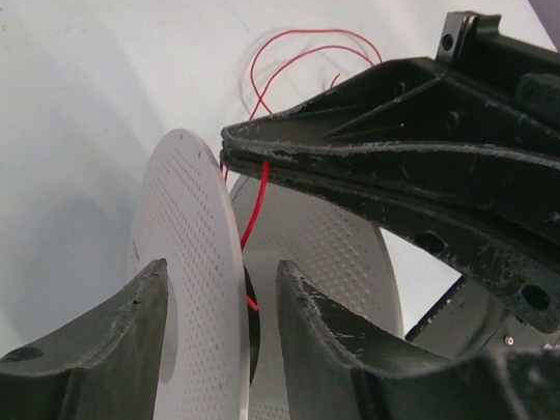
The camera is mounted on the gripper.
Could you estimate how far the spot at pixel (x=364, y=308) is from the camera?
About 200 millimetres
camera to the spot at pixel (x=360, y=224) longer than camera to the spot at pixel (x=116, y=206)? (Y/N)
N
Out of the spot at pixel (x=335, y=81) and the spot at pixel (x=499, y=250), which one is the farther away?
The spot at pixel (x=335, y=81)
